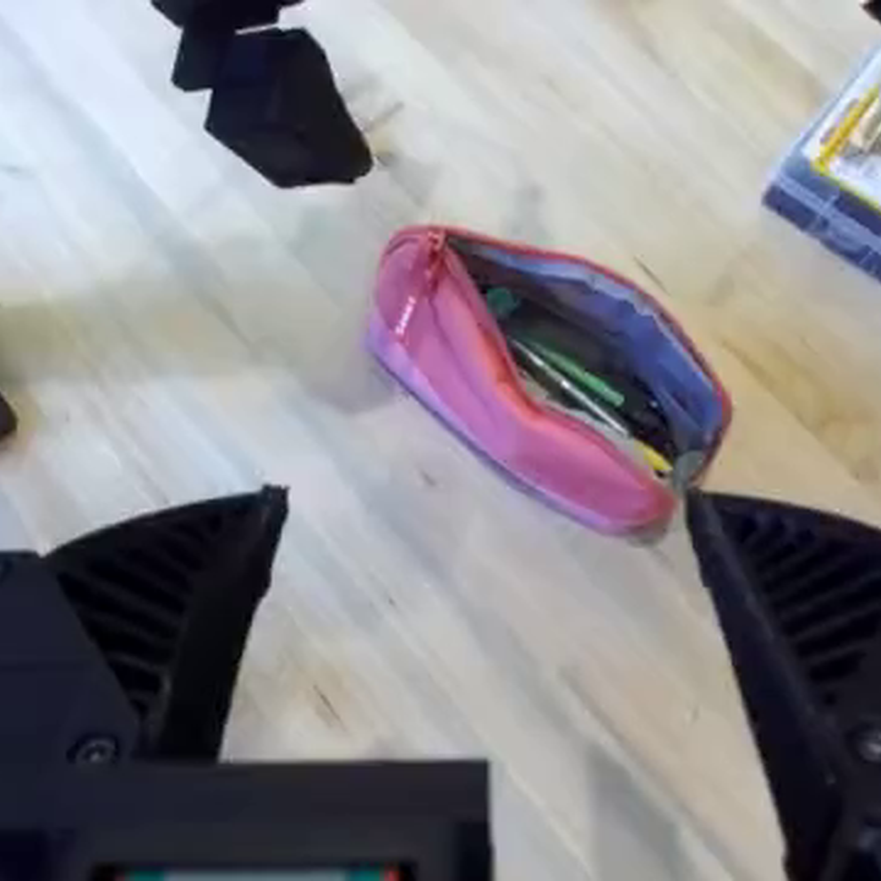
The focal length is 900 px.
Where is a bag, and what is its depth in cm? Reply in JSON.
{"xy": [556, 402], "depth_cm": 52.2}
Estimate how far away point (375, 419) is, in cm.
55.7
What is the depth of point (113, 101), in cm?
62.9
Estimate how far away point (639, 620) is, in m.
0.52
